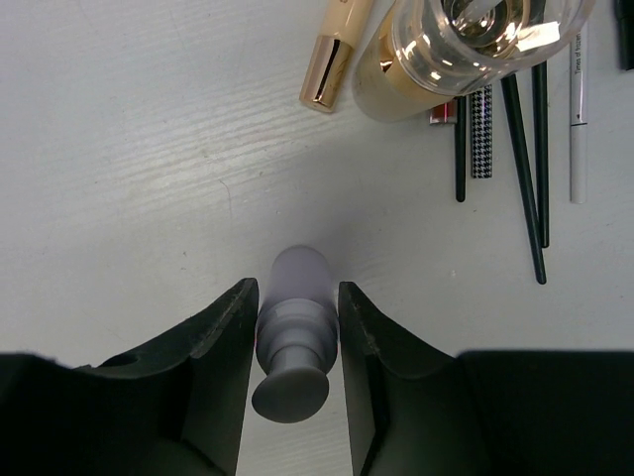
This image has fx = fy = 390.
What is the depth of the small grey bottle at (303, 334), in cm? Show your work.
True size ~ 2.6 cm
Edges: (255, 332), (337, 336)
Size in the image = sqrt((337 - 255)**2 + (336 - 332)**2) = 82 px
Distance from the camera = focal length * true size / size in the image = 390 * 2.6 / 82 = 12.4 cm
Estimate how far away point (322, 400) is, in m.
0.110
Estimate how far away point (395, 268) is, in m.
0.206
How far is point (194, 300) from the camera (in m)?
0.207
